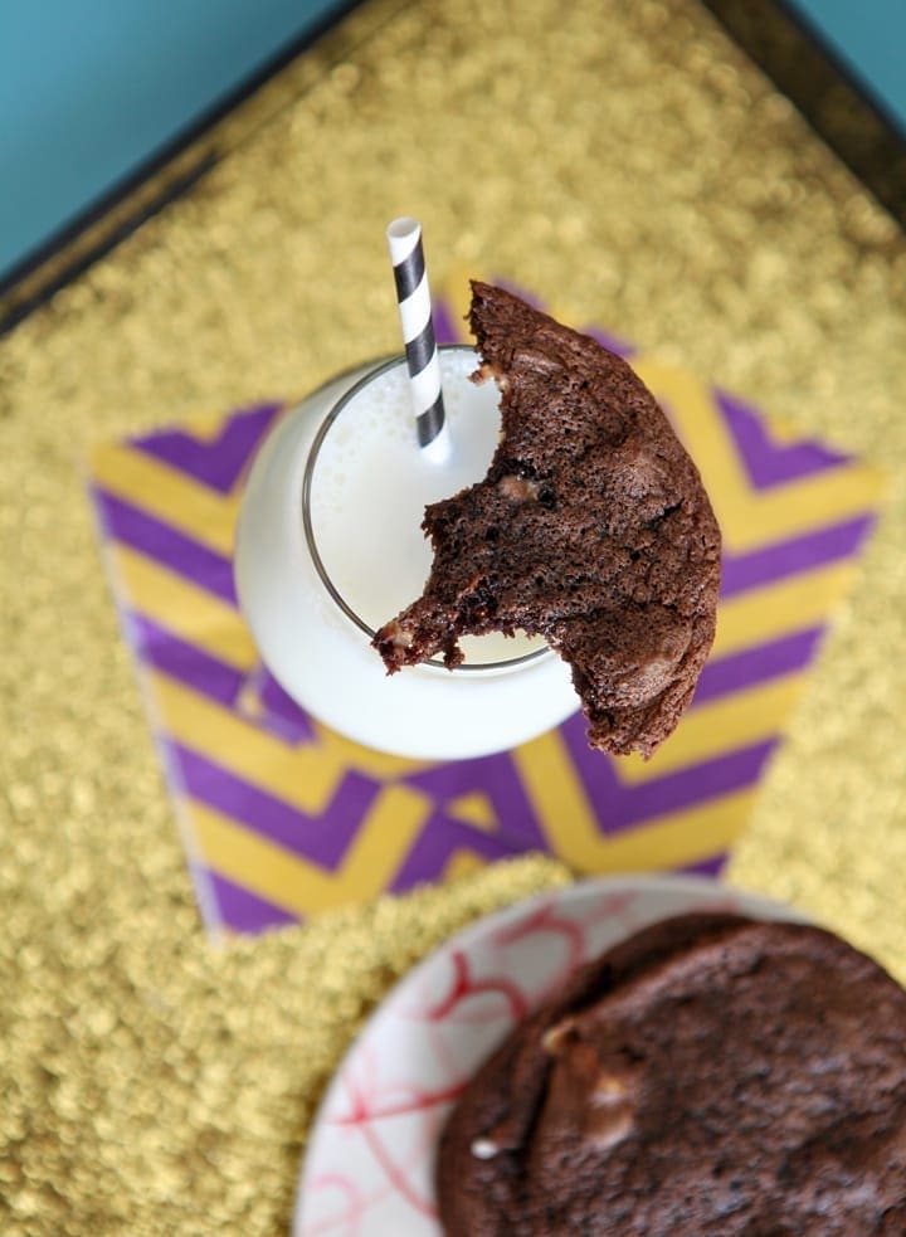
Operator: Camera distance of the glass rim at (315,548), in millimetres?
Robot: 436 millimetres
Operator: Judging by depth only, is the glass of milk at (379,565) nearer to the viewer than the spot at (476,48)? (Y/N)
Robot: Y
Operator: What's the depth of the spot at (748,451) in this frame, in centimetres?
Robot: 58.7 centimetres
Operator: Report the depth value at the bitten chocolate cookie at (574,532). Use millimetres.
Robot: 422 millimetres
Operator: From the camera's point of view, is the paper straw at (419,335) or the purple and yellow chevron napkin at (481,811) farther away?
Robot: The purple and yellow chevron napkin
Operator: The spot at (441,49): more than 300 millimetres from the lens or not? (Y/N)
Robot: Y
